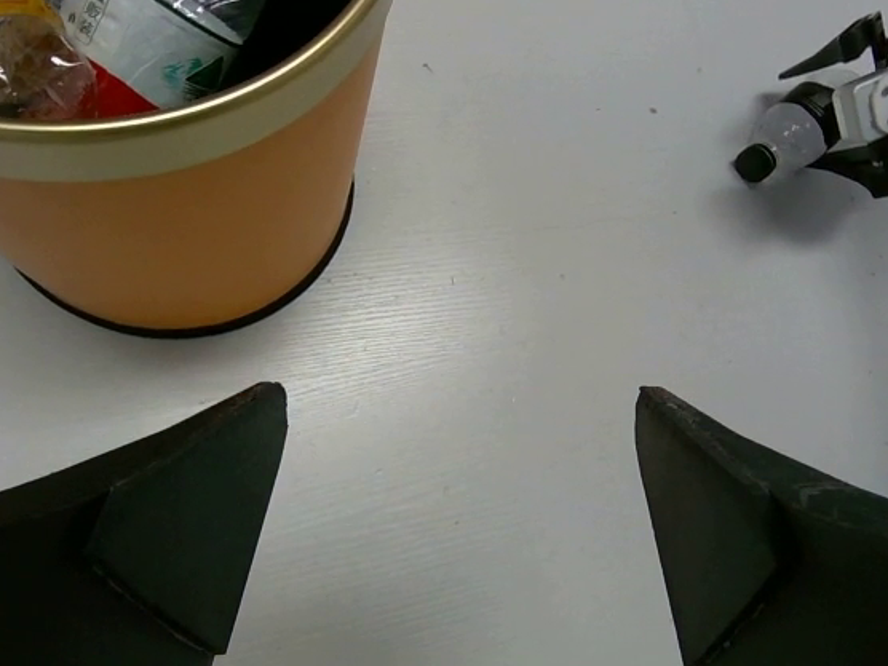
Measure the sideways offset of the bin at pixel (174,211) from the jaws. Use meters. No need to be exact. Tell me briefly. Around 0.11 meters to the left.
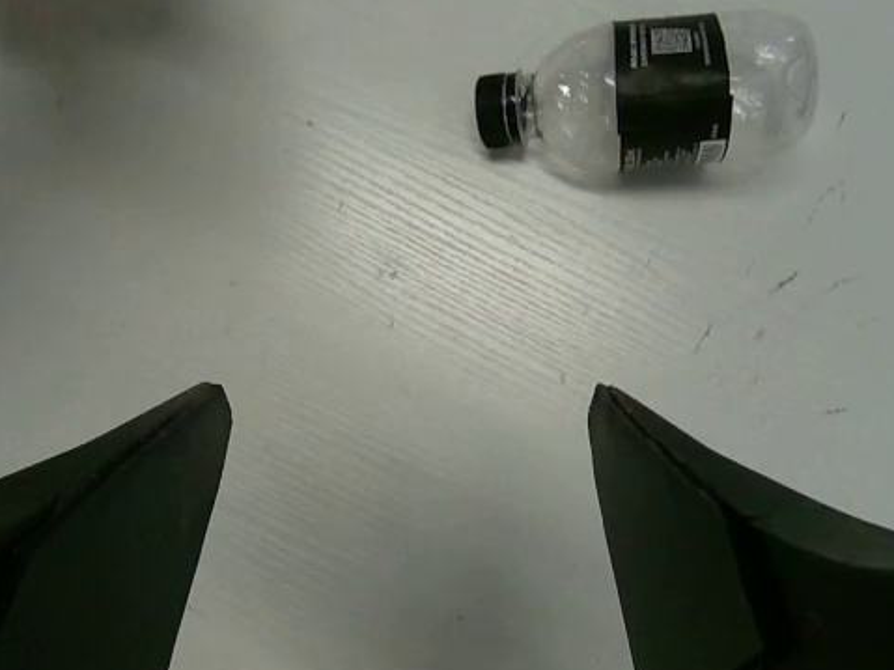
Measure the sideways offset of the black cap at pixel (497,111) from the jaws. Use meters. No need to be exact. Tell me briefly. Around 0.03 meters to the right.
